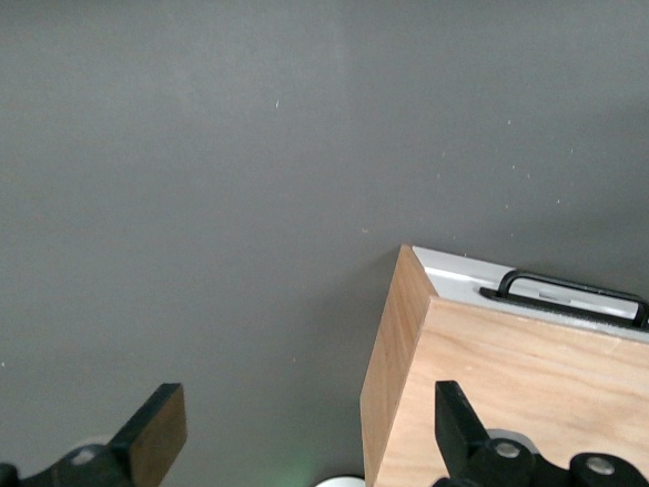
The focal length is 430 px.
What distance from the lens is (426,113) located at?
55.9 cm

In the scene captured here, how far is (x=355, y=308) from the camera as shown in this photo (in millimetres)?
627

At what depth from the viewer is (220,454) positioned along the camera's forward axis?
0.696 metres

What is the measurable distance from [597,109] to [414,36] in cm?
25.9

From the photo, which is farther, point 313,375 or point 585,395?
point 313,375

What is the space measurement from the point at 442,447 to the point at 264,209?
0.486 metres

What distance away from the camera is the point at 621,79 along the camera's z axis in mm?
540

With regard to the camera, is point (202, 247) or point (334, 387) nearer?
point (202, 247)

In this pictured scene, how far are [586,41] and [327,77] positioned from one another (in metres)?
0.330

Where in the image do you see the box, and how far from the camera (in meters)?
(556, 398), 0.419 meters

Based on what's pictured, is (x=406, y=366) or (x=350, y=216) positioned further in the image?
(x=350, y=216)

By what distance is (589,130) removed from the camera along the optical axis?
21.88 inches

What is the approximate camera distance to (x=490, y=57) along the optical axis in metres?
0.540

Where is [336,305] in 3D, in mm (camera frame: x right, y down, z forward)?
(18, 91, 627)

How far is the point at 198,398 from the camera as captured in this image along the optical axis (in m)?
0.672

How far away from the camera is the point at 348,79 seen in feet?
1.816

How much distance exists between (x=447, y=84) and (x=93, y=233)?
52.5 centimetres

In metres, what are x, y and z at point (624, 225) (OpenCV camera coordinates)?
(0.418, -0.025, 0.582)
